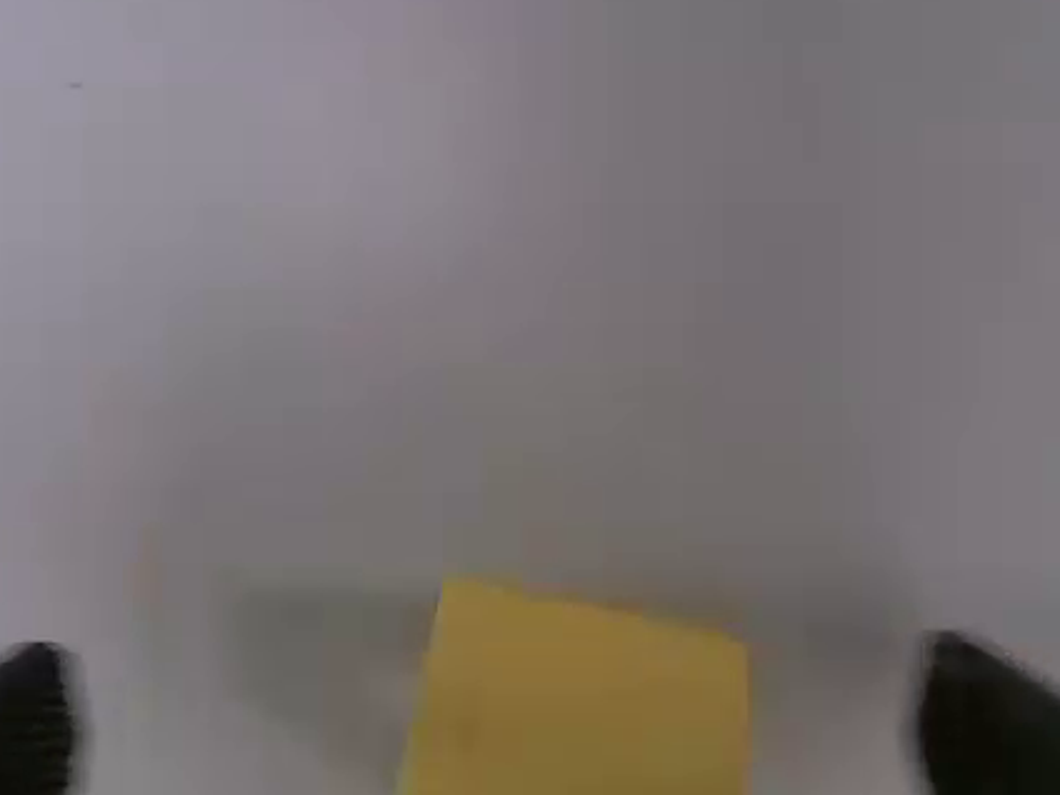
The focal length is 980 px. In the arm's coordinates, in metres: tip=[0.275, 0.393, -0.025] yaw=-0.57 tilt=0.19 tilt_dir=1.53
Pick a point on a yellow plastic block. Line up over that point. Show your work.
Yellow plastic block: pixel (578, 733)
Where the gripper would land: (492, 693)
Gap right in the image ≈ 0.008 m
Gap up in the image ≈ 0.000 m
Image right, in the arm's axes = (cos(yaw), sin(yaw)) = (cos(-0.57), sin(-0.57)) = (0.842, -0.540)
Image up, in the arm's axes = (-sin(yaw), cos(yaw)) = (0.540, 0.842)
Move = gap right * image right + gap up * image up = 0.008 * (0.842, -0.540) + 0.000 * (0.540, 0.842) = (0.007, -0.004) m
New position = tip + move = (0.275, 0.393) + (0.007, -0.004) = (0.282, 0.389) m
Distance to move = sqrt(0.007^2 + (-0.004)^2) = 0.008 m
Already lined up (within 0.02 m)? 0.008 < 0.02, so yes
